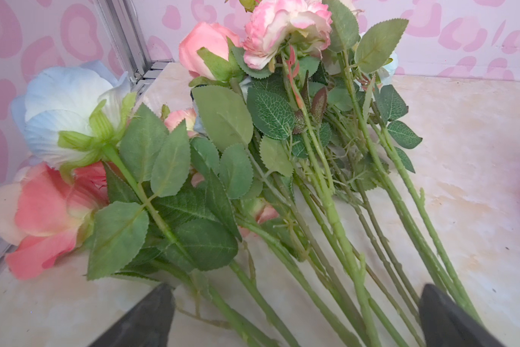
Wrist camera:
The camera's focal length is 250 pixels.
What left/right and up/down correction puts the stem near (271, 316) dead ahead of the jaws? A rough figure will do.
2 centimeters left; 7 centimeters down
From this vantage point, how far off is the stem near (271, 316)? A rough figure will do.
16 centimeters
